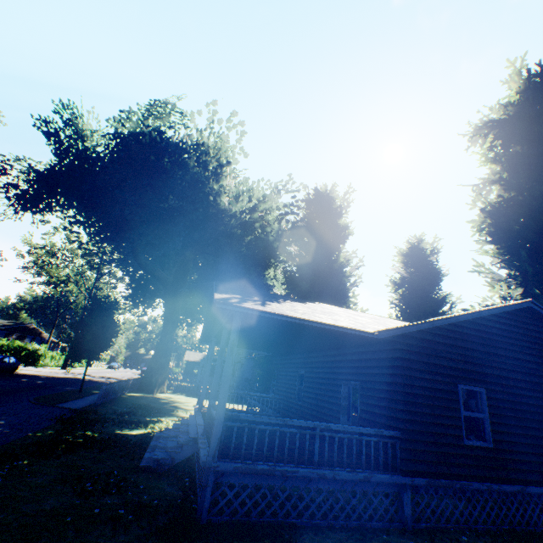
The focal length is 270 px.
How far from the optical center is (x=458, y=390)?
822 centimetres

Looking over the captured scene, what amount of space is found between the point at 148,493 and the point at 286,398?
34.1 ft

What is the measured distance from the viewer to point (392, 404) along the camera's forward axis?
7863 mm

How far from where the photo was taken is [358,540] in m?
5.77

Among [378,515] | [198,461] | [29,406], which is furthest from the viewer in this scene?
[29,406]

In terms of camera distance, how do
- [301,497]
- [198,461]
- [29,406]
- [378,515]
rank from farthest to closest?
[29,406], [198,461], [301,497], [378,515]

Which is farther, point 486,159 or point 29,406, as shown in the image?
point 486,159

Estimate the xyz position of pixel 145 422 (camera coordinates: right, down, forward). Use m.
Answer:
(-6.25, 7.51, 13.46)

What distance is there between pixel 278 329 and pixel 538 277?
1501cm

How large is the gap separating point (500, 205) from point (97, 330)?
92.3 feet

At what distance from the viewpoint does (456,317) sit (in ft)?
27.7

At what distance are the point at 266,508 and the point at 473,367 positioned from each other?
740 cm

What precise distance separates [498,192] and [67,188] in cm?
3708

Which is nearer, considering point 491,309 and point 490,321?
point 491,309

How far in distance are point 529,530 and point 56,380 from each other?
34365 mm

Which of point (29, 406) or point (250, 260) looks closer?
point (29, 406)

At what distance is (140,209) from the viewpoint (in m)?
21.5

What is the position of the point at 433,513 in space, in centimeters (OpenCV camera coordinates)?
(461, 687, 770)

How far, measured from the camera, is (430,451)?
7371 mm

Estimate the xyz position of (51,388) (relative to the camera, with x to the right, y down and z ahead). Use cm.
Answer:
(-1722, 912, 2123)

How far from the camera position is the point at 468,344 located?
8914 millimetres

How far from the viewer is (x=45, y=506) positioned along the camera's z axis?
5359 millimetres

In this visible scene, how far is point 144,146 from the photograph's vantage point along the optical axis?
2200 cm
